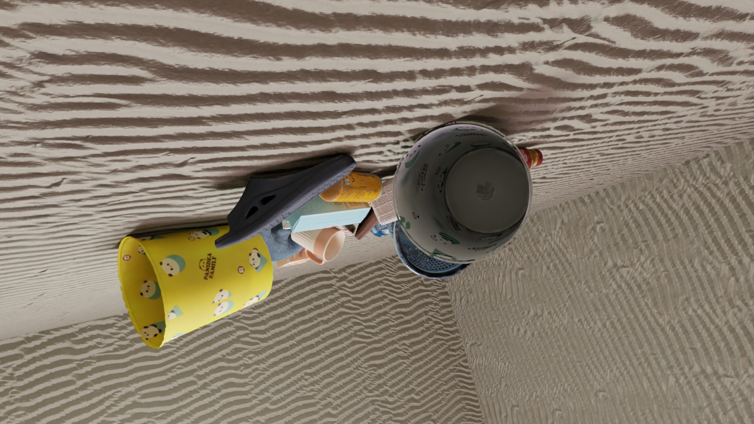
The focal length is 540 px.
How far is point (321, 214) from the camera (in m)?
1.032
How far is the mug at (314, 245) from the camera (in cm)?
132.0
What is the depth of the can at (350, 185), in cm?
101.7
